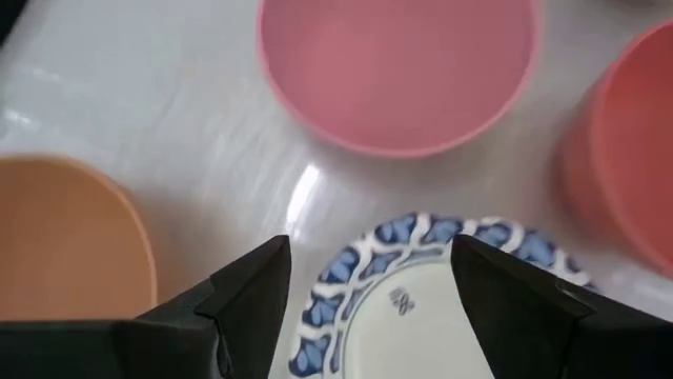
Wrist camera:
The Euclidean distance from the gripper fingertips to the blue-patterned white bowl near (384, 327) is 14.8 cm.
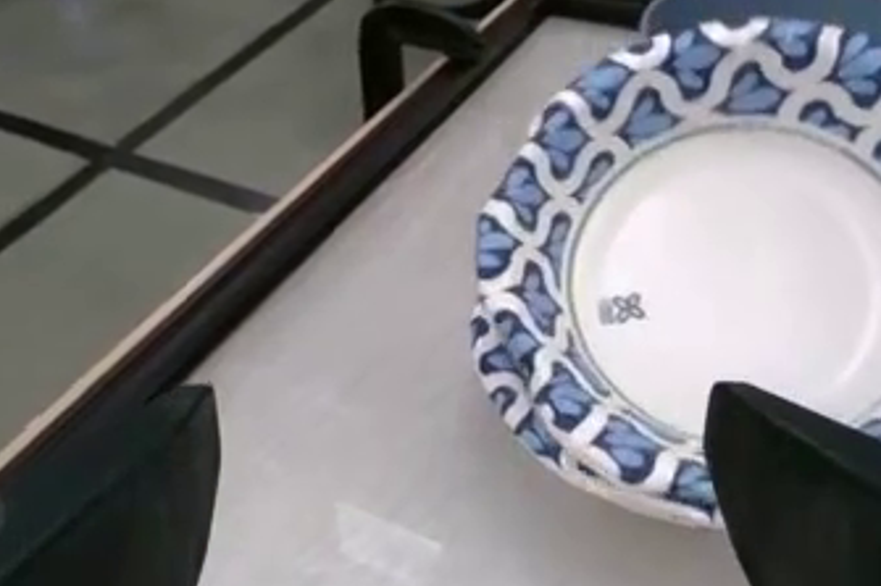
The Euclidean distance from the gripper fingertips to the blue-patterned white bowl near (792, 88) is 27.5 cm.
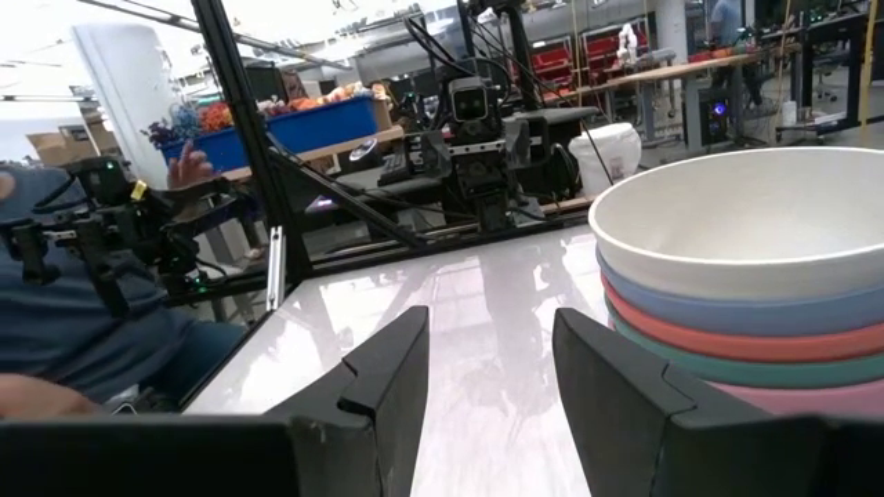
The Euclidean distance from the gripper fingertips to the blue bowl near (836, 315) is 15.5 cm.
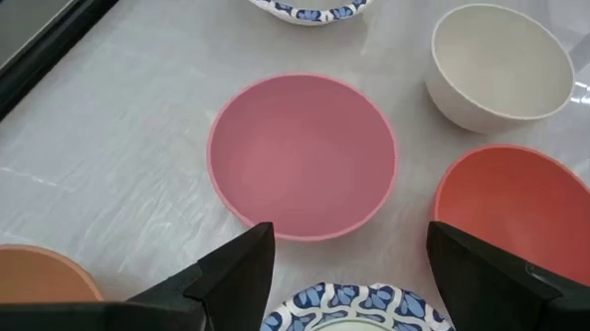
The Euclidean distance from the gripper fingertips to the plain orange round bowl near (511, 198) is 29.0 cm.
